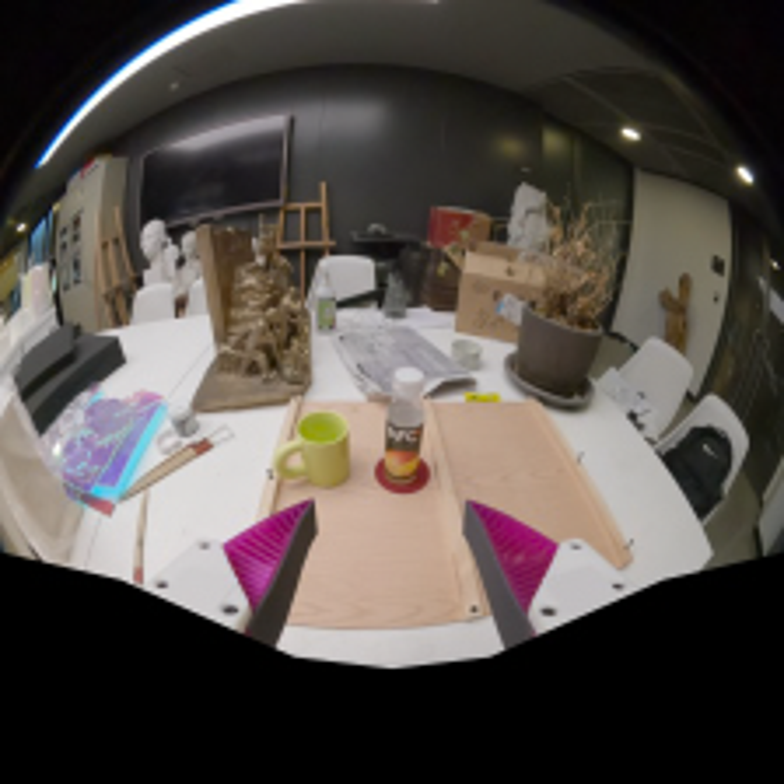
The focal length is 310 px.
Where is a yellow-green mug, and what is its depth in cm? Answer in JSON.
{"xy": [334, 460], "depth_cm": 43.0}
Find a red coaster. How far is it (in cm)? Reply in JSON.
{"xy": [421, 474], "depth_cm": 49.1}
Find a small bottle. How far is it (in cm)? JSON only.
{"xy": [407, 411], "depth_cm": 39.5}
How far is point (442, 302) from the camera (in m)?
2.188
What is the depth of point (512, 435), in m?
0.588
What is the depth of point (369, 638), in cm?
26.6
